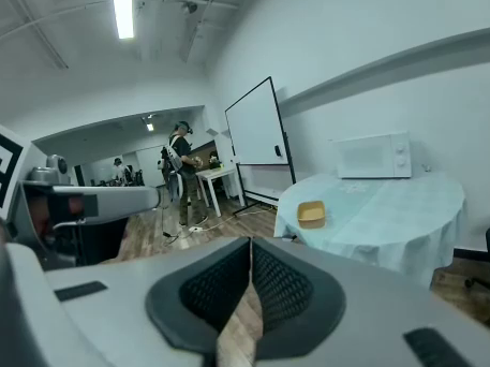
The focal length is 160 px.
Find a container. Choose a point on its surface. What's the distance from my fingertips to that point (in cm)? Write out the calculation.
Where the fingertips would meet: pixel (245, 236), depth ~ 10.7 cm
Container: pixel (311, 215), depth ~ 67.5 cm
Forward = object depth - fingertip depth = 67.5 - 10.7 = 56.8 cm
Right of the fingertips ~ 25.7 cm
Down from the fingertips ~ 18.9 cm
Total distance = sqrt(forward**2 + right**2 + down**2) = sqrt(56.8**2 + 25.7**2 + 18.9**2) = 65.1 cm
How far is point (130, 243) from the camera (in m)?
2.08
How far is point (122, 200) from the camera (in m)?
0.12
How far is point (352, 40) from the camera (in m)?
0.87
